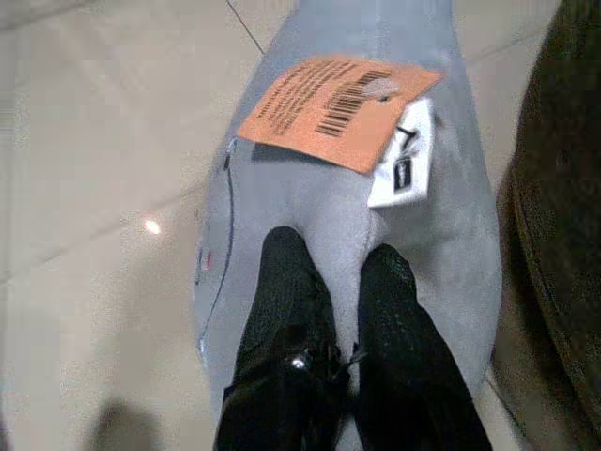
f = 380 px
Taking 20 cm as the threshold, is the orange barcode tag located at x=334, y=108 beyond it from the camera? Yes or no?
No.
How far from the camera would you say the spot at x=292, y=112 is?
12.1 cm.
In this picture, how far from the camera is the spot at x=164, y=154?
68.3 cm.
How far is it from the spot at x=257, y=305 over to the spot at x=321, y=132?
5.4 cm.
How far away from the viewer does the spot at x=257, y=305 sit?
7.4 cm.
What's the depth of the spot at x=321, y=132 in this frame?
10.6 cm.
the depth at the spot at x=337, y=149?
9.8 cm.
